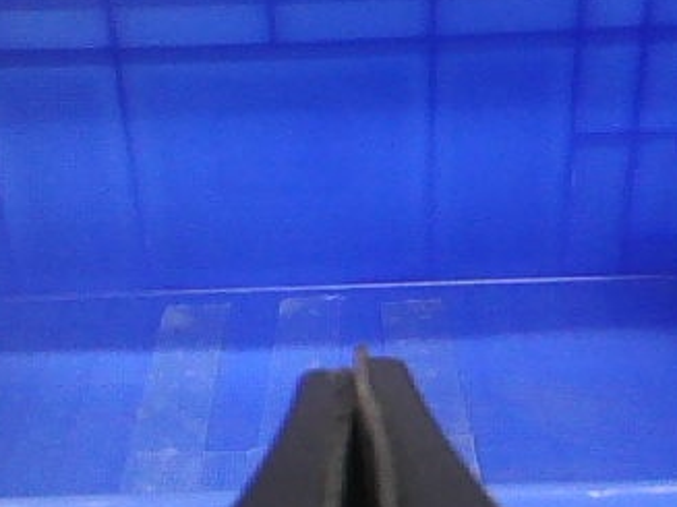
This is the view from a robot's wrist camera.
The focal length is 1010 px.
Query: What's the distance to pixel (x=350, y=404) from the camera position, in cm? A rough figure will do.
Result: 10 cm.
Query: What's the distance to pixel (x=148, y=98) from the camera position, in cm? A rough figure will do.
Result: 43 cm.
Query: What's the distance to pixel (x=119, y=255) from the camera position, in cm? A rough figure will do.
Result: 48 cm.
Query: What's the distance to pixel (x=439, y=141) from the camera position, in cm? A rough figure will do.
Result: 44 cm.
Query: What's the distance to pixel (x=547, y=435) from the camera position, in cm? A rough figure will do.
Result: 39 cm.
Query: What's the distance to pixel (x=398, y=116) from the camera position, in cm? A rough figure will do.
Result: 44 cm.
